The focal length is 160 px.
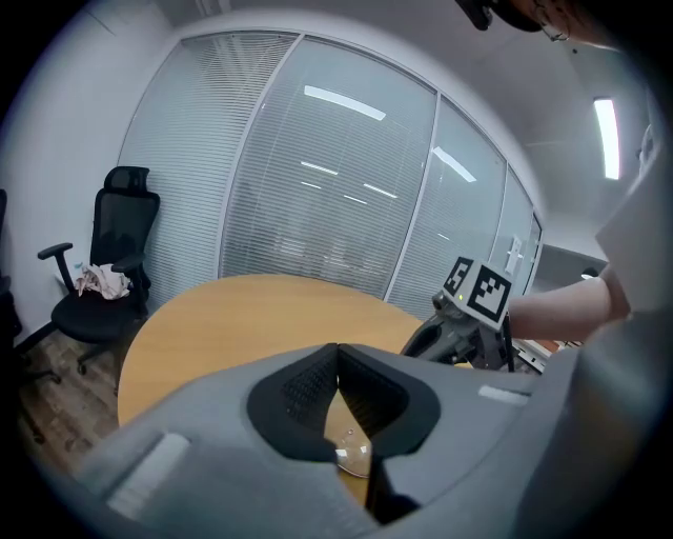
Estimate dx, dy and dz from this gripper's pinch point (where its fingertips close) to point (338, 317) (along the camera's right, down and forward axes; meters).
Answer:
(-0.004, 0.132, 0.451)

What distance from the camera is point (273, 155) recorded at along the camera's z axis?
2.428 ft

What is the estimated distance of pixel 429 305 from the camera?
120.8 cm

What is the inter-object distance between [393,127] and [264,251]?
1.132 m

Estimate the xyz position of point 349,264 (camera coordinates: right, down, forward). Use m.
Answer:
(0.079, -0.011, 0.985)

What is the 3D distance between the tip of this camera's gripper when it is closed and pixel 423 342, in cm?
18.8

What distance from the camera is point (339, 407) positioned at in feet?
0.727

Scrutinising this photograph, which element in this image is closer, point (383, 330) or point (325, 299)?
point (383, 330)

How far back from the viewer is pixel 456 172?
955 mm

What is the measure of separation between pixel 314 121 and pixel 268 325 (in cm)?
105.1

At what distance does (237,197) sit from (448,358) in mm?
1050

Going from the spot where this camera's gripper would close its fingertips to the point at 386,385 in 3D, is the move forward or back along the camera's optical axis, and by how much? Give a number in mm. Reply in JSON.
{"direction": "back", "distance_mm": 52}

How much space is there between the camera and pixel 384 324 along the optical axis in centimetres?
59.8

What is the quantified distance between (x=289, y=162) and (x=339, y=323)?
852mm

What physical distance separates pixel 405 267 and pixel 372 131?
3.030 feet

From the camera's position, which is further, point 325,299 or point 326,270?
point 326,270

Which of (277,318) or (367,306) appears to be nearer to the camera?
(277,318)

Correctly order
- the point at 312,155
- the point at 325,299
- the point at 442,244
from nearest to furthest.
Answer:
the point at 325,299 < the point at 312,155 < the point at 442,244

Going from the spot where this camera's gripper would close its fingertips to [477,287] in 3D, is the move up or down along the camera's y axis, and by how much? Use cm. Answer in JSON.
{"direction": "up", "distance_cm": 3.0}

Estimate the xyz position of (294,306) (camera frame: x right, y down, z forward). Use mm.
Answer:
(-149, 143, 543)

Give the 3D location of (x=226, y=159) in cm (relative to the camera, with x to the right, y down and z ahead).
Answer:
(-61.3, -59.6, 67.8)

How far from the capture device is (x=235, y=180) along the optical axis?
724 mm

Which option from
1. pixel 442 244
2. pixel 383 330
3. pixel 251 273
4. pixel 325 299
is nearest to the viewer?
pixel 383 330

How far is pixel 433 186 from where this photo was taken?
0.946 m

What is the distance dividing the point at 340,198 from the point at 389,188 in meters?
0.325

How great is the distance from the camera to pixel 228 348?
273 millimetres

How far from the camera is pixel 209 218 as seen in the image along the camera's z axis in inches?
29.26
